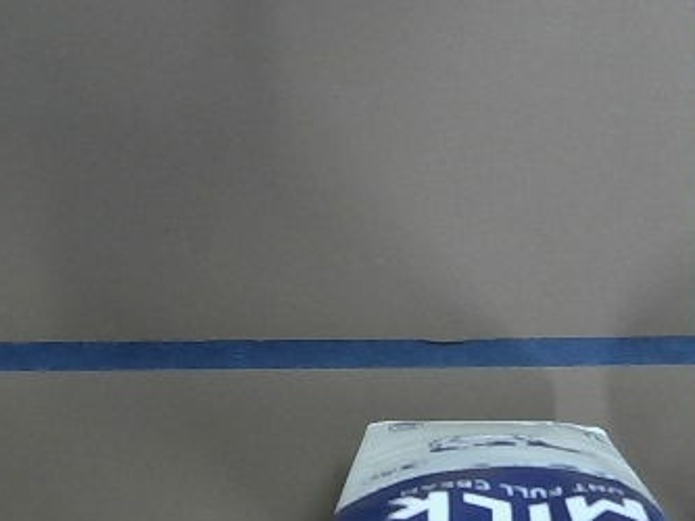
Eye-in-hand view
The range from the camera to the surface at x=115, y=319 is 13 inches.
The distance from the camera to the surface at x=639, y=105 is 12 inches.
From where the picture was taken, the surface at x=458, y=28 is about 13 inches away.
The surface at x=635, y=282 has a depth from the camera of 12 inches.
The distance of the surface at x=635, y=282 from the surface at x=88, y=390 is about 7 inches.
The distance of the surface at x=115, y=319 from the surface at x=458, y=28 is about 6 inches.
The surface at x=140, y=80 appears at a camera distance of 13 inches.
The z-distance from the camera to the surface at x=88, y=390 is 13 inches.
